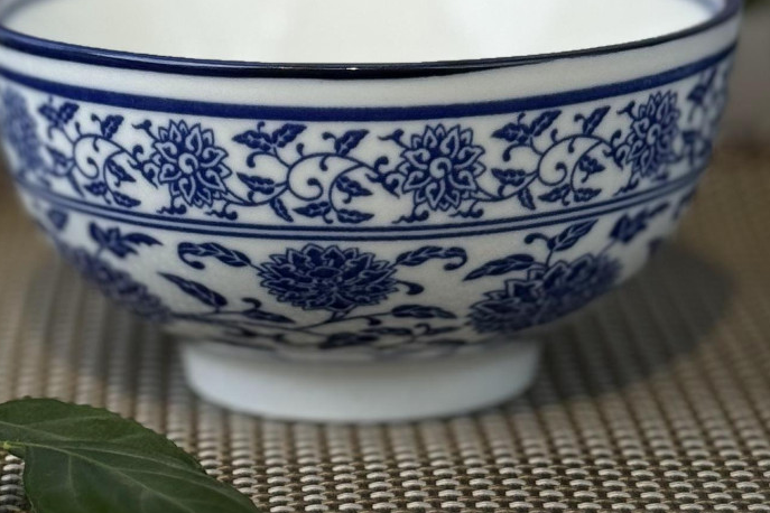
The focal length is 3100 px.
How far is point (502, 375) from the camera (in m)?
0.467
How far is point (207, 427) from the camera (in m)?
0.457
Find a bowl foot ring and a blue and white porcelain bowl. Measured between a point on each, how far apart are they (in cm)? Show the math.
Bowl foot ring: at (361, 384), depth: about 45.8 cm
Blue and white porcelain bowl: at (356, 148), depth: about 42.8 cm
Difference across the image: about 3.7 cm
Depth difference = 45.8 - 42.8 = 3.0 cm
Total distance = sqrt(difference across the image^2 + depth difference^2) = sqrt(3.7^2 + 3.0^2) = 4.8 cm
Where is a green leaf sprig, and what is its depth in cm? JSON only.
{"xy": [50, 449], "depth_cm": 41.9}
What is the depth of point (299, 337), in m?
0.445
